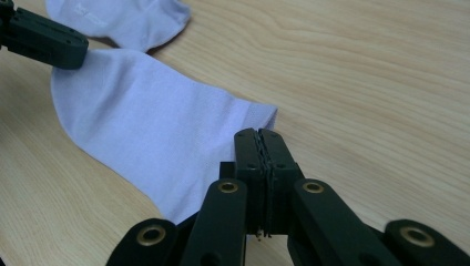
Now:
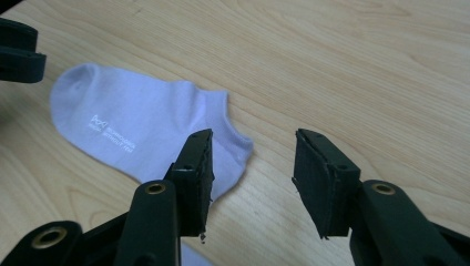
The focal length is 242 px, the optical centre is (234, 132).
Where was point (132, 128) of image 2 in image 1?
[106, 14]
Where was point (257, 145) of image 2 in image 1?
[196, 16]
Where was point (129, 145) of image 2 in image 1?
[103, 23]
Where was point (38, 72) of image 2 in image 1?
moved
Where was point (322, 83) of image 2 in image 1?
out of view
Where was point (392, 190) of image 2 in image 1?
on the gripper
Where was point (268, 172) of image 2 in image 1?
[201, 30]
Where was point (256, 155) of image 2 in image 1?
[194, 22]
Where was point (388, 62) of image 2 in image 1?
out of view
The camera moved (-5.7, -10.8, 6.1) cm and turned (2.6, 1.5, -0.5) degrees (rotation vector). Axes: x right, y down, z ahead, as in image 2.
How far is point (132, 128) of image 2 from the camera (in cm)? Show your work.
In image 1: (106, 14)
Lens distortion: small
Corrected for the turn = (106, 14) rotated by (-2.6, -1.5, 0.5) degrees = (102, 25)
Parallax in y = 25 − 128 = -103 px
Pixels from centre = 25 − 132 = -107 px
Depth = (focal length × move down − pixels from centre × move ahead) / parallax = (242 × (-10.8) − (-107) × 6.1) / (-103) = (-2613.6 − (-652.7)) / (-103) = -1960.9 / (-103) = 19.0 cm
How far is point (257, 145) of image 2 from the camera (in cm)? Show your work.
In image 1: (196, 16)
Lens distortion: small
Corrected for the turn = (196, 16) rotated by (-2.6, -1.5, 0.5) degrees = (191, 28)
Parallax in y = 28 − 145 = -117 px
Pixels from centre = 28 − 132 = -104 px
Depth = (focal length × move down − pixels from centre × move ahead) / parallax = (242 × (-10.8) − (-104) × 6.1) / (-117) = (-2613.6 − (-634.4)) / (-117) = -1979.2 / (-117) = 16.9 cm
